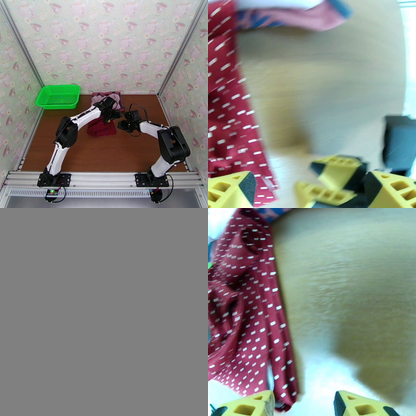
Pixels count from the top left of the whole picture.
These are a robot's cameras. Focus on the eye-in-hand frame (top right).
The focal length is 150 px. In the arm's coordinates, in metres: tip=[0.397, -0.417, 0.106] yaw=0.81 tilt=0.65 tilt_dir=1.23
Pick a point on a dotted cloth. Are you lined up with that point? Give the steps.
Dotted cloth: pixel (211, 102)
Where the gripper would land, going straight down: (270, 134)
Error right in the image ≈ -0.064 m
Error up in the image ≈ 0.045 m
Image right, in the arm's axes = (cos(yaw), sin(yaw)) = (cos(0.81), sin(0.81)) = (0.689, 0.724)
Image up, in the arm's axes = (-sin(yaw), cos(yaw)) = (-0.724, 0.689)
Move = error right × image right + error up × image up = -0.064 × (0.689, 0.724) + 0.045 × (-0.724, 0.689) = (-0.077, -0.015) m
Target = tip + move = (0.397, -0.417) + (-0.077, -0.015) = (0.320, -0.432) m
Length of the move = √((-0.077)² + (-0.015)²) = 0.078 m
Lined up (within 0.02 m)? 0.078 ≥ 0.02, so no
